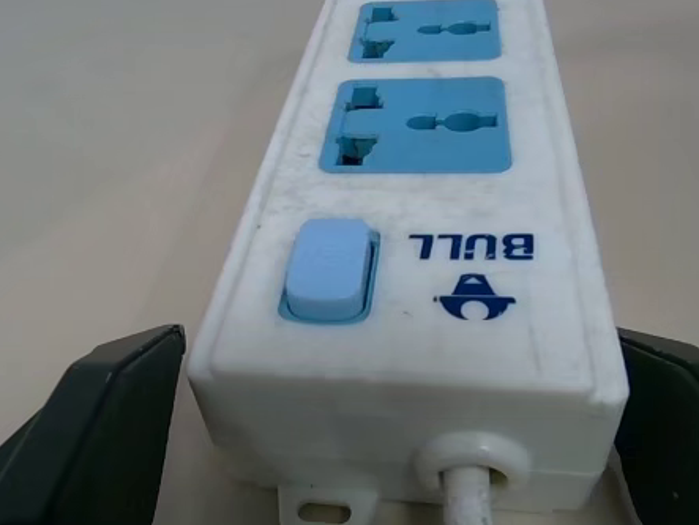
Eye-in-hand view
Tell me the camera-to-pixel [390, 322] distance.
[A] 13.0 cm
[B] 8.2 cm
[B]
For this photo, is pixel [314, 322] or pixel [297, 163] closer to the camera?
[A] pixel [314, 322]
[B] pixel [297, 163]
[A]
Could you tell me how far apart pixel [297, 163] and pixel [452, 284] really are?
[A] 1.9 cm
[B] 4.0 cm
[B]
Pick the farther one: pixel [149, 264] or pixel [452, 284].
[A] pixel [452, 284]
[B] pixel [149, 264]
[B]
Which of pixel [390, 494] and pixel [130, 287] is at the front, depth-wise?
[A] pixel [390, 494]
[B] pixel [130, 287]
[A]
